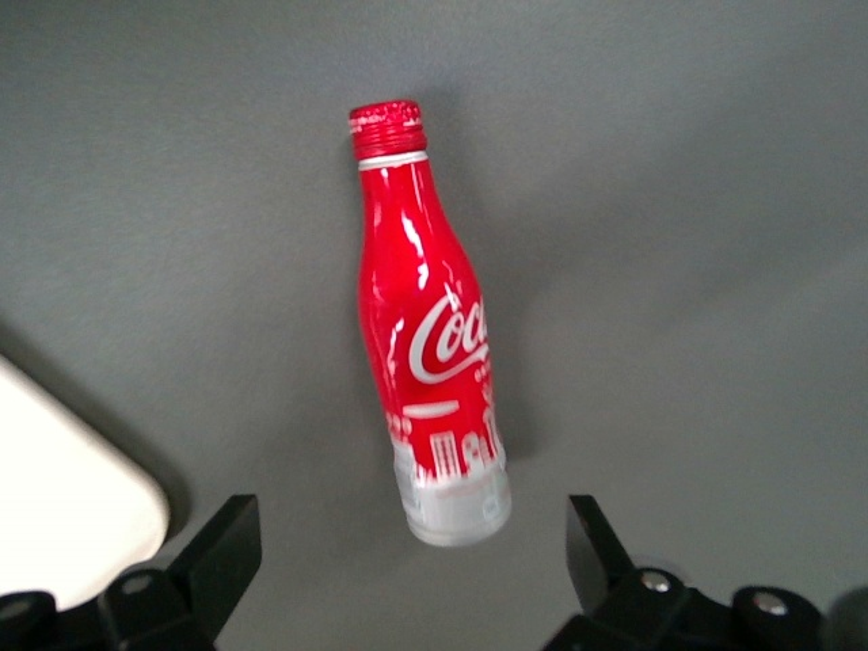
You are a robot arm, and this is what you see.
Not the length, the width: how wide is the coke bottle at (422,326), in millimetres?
approximately 48 mm

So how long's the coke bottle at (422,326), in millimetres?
approximately 175 mm

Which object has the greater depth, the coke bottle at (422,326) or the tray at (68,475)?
the tray

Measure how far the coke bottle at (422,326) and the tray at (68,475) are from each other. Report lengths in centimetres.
approximately 19.3 cm

